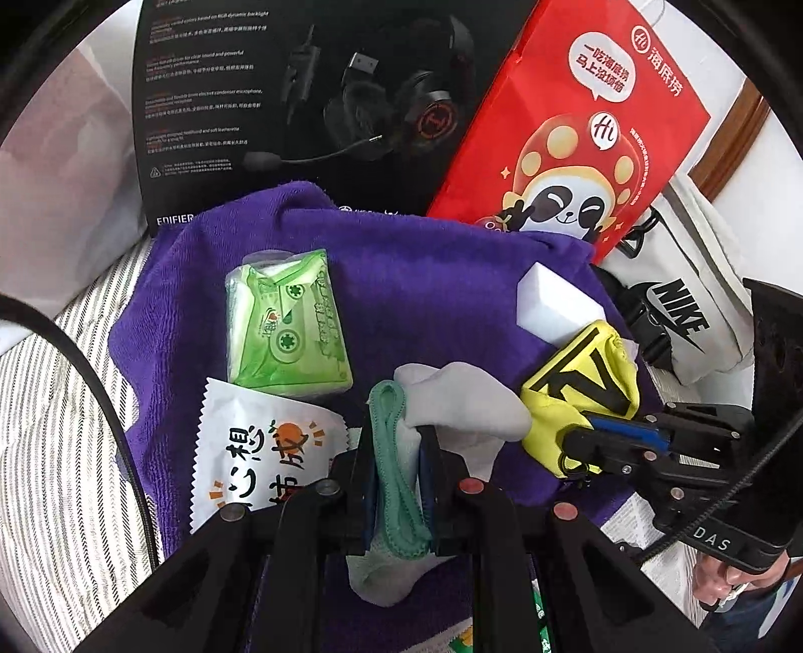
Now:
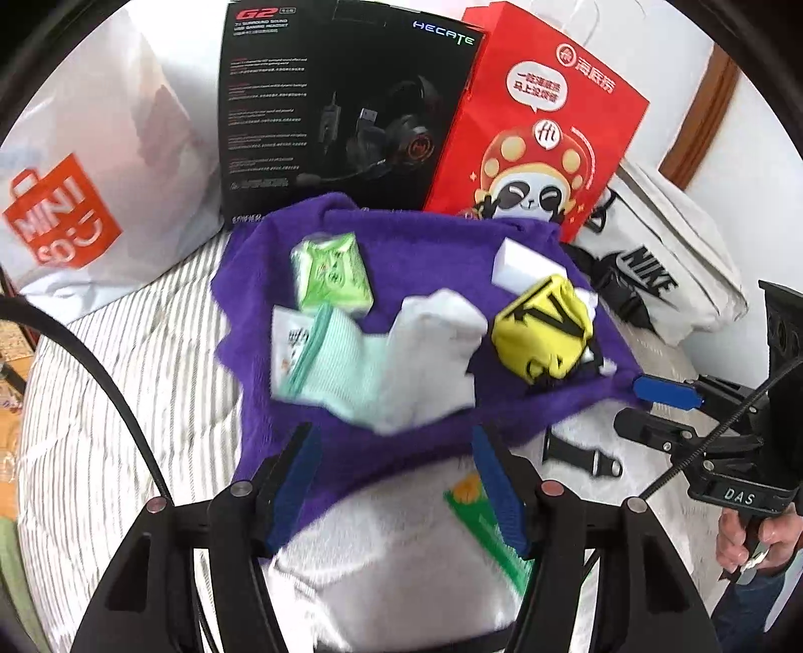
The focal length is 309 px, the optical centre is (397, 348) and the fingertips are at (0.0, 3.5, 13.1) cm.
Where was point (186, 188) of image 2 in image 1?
[89, 177]
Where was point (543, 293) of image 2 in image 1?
[585, 349]
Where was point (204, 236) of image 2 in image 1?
[118, 248]
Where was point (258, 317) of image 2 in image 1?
[166, 404]
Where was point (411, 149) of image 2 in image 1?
[423, 123]
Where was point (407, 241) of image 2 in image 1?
[404, 258]
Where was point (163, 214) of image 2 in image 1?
[51, 217]
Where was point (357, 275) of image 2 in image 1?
[327, 332]
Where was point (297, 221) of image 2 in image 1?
[240, 227]
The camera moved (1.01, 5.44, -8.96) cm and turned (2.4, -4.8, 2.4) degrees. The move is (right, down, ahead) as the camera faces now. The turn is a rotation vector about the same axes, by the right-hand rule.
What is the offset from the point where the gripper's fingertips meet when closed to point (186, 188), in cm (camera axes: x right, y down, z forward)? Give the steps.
Same point in image 1: (89, 177)
Lens distortion: too large to triangulate
Depth ≈ 19.1 cm
Right of the camera ≈ -18.0 cm
Down from the camera ≈ -13.7 cm
From the fingertips = (right, down, depth) - fingertips = (-18.0, -13.7, 19.1) - (0.0, 3.5, 13.1) = (-18.0, -17.2, 6.0) cm
Would the fingertips close on that exact spot? no
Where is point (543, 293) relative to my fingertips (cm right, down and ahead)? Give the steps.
Same point in image 1: (585, 349)
Lens distortion: too large to triangulate
Depth ≈ 25.5 cm
Right of the camera ≈ 13.3 cm
Down from the camera ≈ -5.1 cm
From the fingertips = (right, down, depth) - fingertips = (13.3, -5.1, 25.5) - (0.0, 3.5, 13.1) = (13.3, -8.6, 12.4) cm
Would the fingertips close on that exact spot? no
